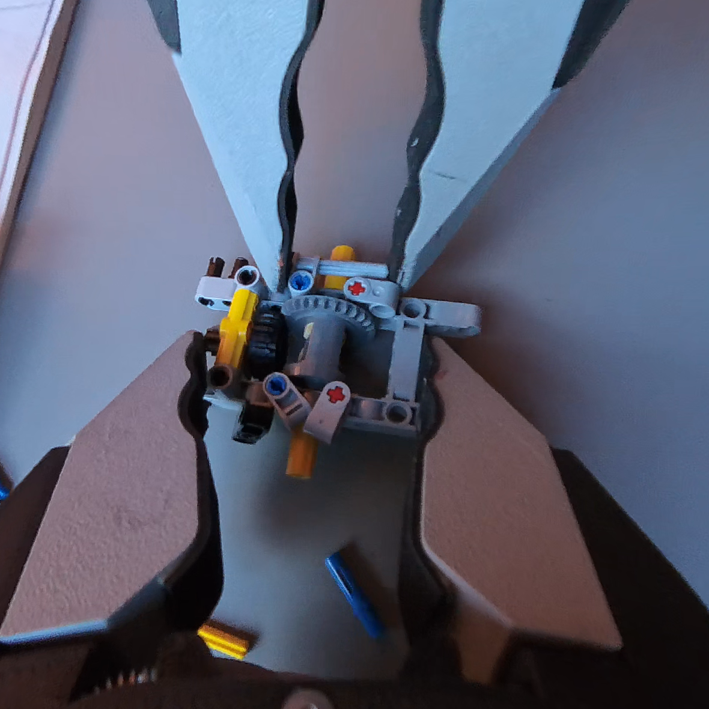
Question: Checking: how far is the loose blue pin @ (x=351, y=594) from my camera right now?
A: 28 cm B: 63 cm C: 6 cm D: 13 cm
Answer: D: 13 cm

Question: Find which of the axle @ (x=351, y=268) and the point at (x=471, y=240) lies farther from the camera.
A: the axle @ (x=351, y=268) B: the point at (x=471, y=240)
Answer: B: the point at (x=471, y=240)

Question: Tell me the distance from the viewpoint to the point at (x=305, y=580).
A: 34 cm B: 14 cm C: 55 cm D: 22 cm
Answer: B: 14 cm

